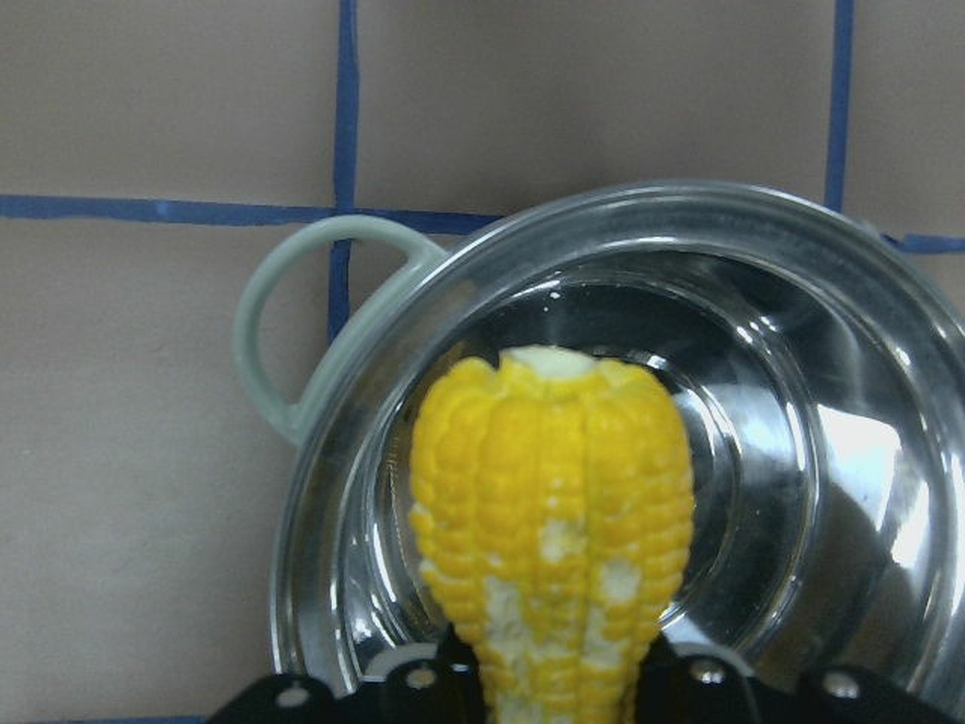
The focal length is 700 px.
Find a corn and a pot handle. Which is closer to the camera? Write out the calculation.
Corn: at (554, 489), depth ≈ 9.9 cm
Pot handle: at (293, 421), depth ≈ 19.8 cm
Depths: 9.9 < 19.8
Answer: corn
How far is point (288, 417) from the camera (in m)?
0.200
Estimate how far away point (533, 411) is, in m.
0.104
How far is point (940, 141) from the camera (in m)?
0.354
